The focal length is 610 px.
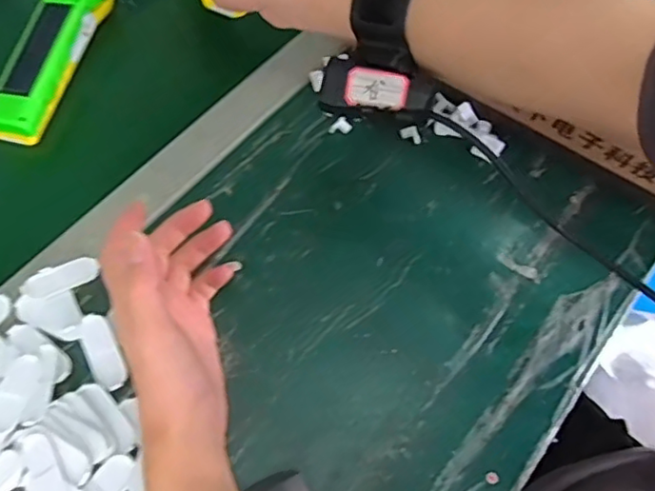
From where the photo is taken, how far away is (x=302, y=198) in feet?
1.523

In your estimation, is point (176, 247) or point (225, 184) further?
point (225, 184)

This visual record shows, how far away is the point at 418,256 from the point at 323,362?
105 millimetres

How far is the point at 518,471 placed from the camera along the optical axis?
38.8cm

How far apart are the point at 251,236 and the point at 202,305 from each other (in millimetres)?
68

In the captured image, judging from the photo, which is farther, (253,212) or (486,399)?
(253,212)

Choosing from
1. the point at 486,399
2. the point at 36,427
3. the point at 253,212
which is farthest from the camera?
the point at 253,212

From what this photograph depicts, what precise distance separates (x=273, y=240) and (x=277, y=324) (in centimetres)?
6.3

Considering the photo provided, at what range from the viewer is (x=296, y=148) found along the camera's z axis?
0.481 m

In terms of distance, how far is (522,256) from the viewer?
1.501 ft

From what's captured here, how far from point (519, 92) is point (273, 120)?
0.686 feet

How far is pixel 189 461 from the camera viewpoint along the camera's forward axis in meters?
0.321

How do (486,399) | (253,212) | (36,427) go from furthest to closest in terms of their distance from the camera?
(253,212) → (486,399) → (36,427)

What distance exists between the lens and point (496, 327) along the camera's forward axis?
0.428 m

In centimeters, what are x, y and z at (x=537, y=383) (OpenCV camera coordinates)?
(13.6, 9.0, 41.3)

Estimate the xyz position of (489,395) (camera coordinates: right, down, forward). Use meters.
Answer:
(0.104, 0.096, 0.406)

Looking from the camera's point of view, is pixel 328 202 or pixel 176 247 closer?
pixel 176 247

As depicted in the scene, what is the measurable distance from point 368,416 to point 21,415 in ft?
0.696

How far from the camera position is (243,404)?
0.386 m

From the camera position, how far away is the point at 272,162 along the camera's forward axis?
1.557ft

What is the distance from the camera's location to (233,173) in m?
0.466

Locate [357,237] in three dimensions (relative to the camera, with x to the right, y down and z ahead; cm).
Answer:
(2.1, -0.7, 45.5)

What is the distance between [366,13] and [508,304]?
0.219 meters
